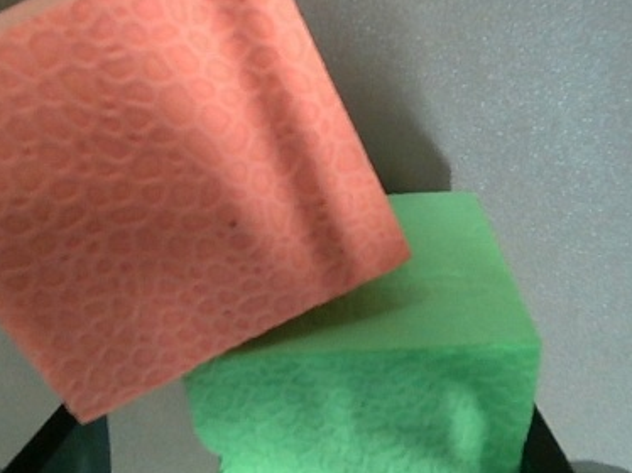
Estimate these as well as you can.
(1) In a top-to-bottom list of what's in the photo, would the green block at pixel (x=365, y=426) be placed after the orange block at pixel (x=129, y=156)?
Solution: yes
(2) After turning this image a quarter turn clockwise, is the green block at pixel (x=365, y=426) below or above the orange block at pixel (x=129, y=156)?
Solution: below
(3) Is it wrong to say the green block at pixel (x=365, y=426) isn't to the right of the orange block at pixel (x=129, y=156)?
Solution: yes
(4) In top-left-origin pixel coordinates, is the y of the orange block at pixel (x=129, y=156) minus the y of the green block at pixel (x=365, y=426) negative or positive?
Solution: negative
